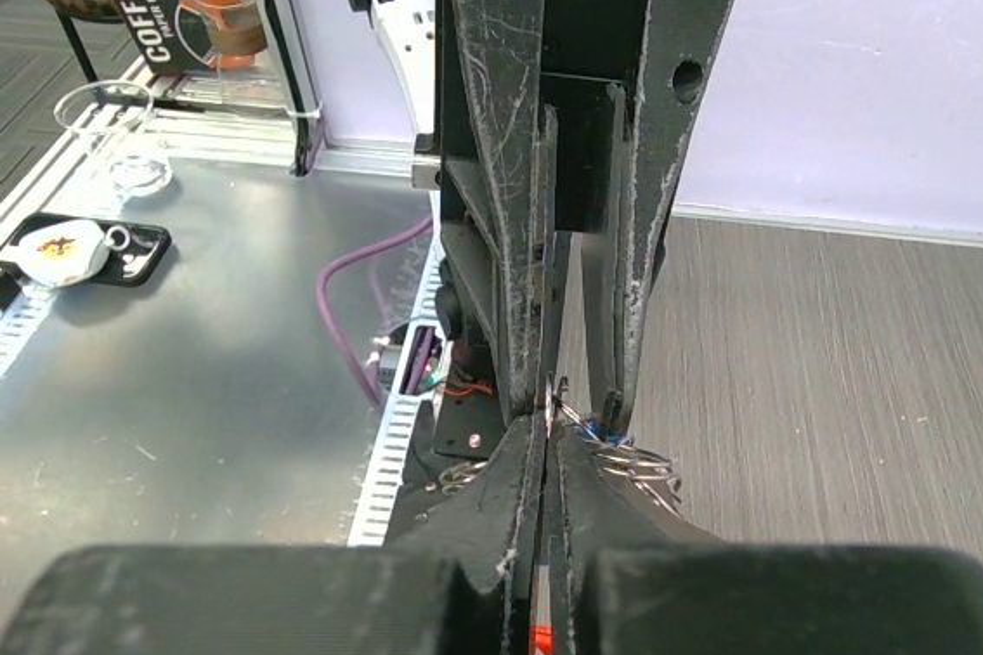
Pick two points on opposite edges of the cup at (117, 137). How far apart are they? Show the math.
Real size ≈ 9.7 cm
Edge pixels: (91, 160), (151, 110)
Apparent size = sqrt((151 - 91)^2 + (160 - 110)^2) = 78 px
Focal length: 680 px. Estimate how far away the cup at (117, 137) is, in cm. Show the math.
Distance = focal length * real size / apparent size = 680 * 9.7 / 78 = 84.6 cm
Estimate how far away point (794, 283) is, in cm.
70.1
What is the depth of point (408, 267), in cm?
68.2
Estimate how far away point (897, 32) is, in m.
0.644
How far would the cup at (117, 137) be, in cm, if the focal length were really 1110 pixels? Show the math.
Distance = focal length * real size / apparent size = 1110 * 9.7 / 78 = 138.0 cm
